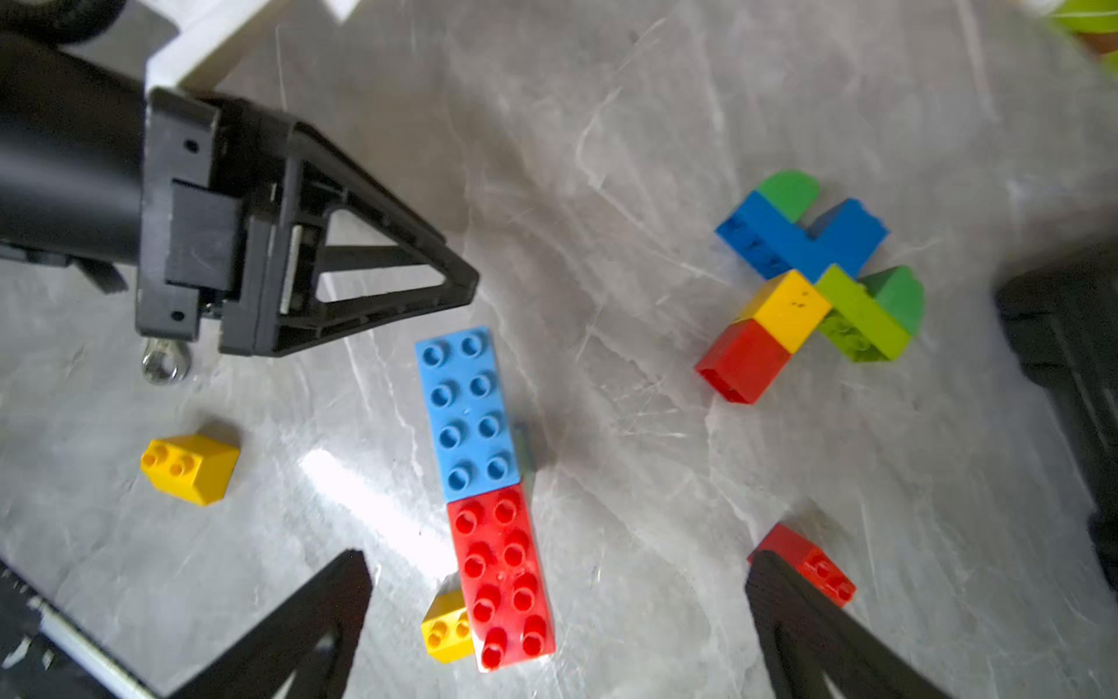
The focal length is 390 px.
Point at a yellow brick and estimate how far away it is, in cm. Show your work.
Location: (789, 309)
Edges: (769, 332), (809, 282)
Apparent span = √((809 − 769)² + (332 − 282)²) = 64 px
True span ≈ 3.8 cm
Distance from the camera = focal length × true span ÷ apparent span = 390 × 3.8 ÷ 64 = 23.2 cm
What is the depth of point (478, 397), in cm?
16.1
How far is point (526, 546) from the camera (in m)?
0.159
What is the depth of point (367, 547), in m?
0.250
